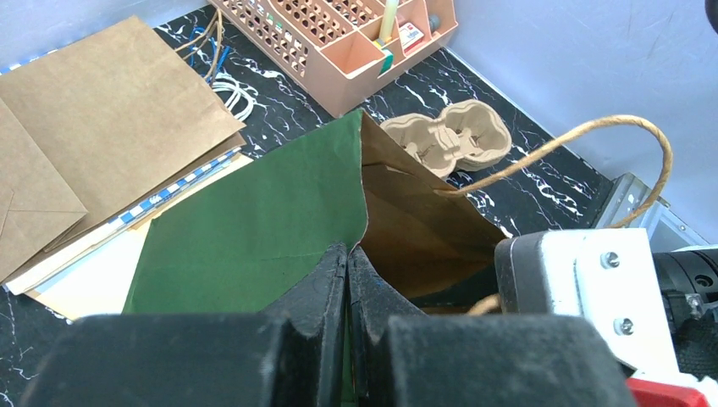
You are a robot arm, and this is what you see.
(1) Depth-wise, which is further back, the spot at pixel [291, 276] or the spot at pixel [604, 222]?
Solution: It's the spot at pixel [604, 222].
(2) Depth-wise, which is further back, the spot at pixel [604, 23] or the spot at pixel [441, 21]?
Solution: It's the spot at pixel [441, 21].
(3) Depth-wise, which is further back, the spot at pixel [537, 200] or the spot at pixel [246, 217]?
Solution: It's the spot at pixel [537, 200].
(4) Let me know the depth of the spot at pixel [415, 149]. Measure in cm. No need to be exact.
Solution: 55 centimetres, roughly.
(5) The spot at pixel [604, 23] from the spot at pixel [537, 200], distance, in cm? No need to be exact.
Solution: Best guess: 29 centimetres.
(6) What's the distance between the spot at pixel [291, 276] and the spot at pixel [441, 21], in cm? No need to be exact.
Solution: I get 69 centimetres.
